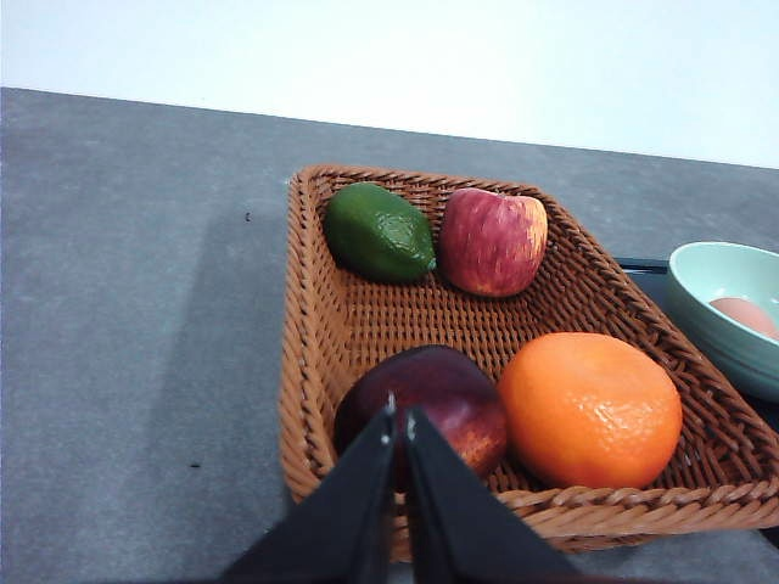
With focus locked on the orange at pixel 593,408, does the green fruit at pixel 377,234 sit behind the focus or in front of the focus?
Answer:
behind the focus
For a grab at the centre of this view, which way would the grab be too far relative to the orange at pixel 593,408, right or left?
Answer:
left
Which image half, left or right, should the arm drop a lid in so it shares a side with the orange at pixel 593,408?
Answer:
right
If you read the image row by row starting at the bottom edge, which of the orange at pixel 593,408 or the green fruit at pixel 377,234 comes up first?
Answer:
the orange
